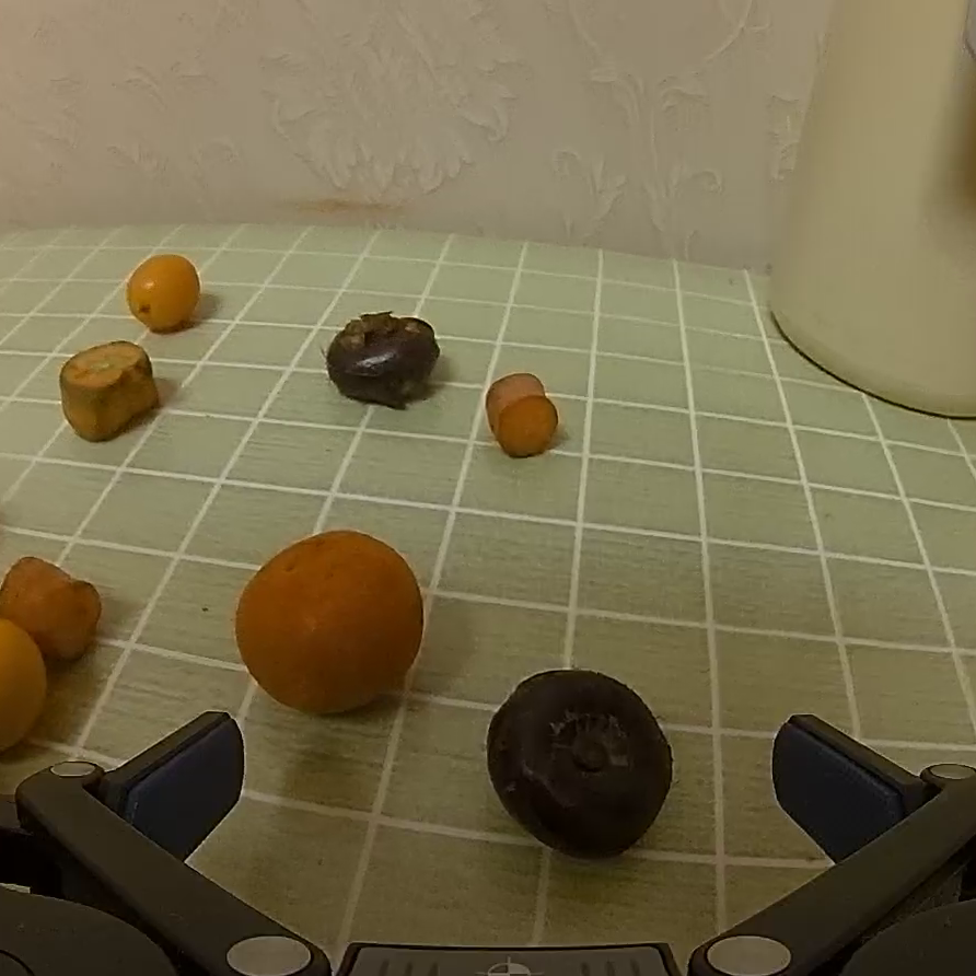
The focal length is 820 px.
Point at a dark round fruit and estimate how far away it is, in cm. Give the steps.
Pixel: (579, 776)
Edges: (510, 692), (648, 830)
Size in pixels = √((648 − 510)² + (830 − 692)²) = 195 px
True size ≈ 4.0 cm
Distance = focal length × true size ÷ size in pixels = 820 × 4.0 ÷ 195 = 16.8 cm
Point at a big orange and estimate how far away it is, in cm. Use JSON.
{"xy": [330, 623], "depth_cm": 16.8}
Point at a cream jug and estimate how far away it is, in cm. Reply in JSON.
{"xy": [943, 130], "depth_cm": 23.4}
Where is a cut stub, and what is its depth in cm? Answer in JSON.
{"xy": [106, 387], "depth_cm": 25.1}
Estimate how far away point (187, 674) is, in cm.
19.3
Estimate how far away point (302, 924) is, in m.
0.148
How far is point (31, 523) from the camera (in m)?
0.229
